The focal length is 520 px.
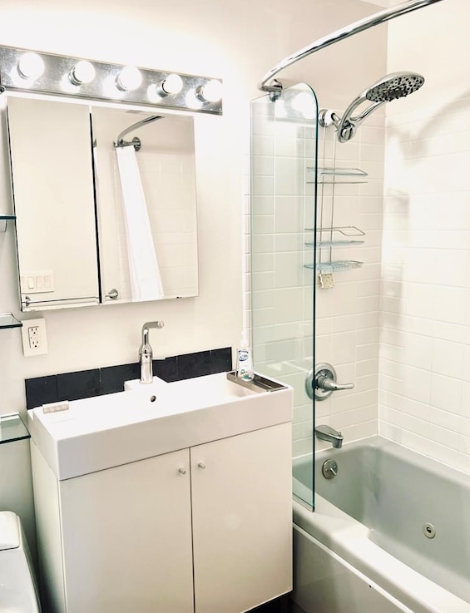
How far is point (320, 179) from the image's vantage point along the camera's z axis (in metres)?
2.38

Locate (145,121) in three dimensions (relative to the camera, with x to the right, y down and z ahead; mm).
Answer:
(-327, -678, 1913)

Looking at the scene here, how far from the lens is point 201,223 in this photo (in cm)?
211

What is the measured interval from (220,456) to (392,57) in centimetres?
201

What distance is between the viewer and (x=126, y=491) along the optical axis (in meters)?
1.61

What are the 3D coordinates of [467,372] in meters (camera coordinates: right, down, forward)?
(1.00, 0.28, 2.26)

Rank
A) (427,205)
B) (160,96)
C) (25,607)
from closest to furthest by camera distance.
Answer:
1. (25,607)
2. (160,96)
3. (427,205)

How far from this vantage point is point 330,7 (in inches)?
90.8

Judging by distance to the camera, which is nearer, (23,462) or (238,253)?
(23,462)

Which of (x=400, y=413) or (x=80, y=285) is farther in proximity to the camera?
(x=400, y=413)

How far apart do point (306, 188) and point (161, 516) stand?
128 cm

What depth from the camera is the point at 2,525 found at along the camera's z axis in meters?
1.67

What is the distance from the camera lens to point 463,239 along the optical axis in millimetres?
2228

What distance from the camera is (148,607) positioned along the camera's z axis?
1681 mm

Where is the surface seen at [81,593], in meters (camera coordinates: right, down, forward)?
(-0.46, 0.86, 1.56)

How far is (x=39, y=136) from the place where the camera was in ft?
5.63

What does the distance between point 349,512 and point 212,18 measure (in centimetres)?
224

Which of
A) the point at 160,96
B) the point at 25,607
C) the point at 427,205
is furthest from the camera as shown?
the point at 427,205

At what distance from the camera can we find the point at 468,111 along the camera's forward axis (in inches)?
85.1

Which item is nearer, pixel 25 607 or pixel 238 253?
pixel 25 607

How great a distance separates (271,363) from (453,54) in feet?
4.95

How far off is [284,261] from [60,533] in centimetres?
127

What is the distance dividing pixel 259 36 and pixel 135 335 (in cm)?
132
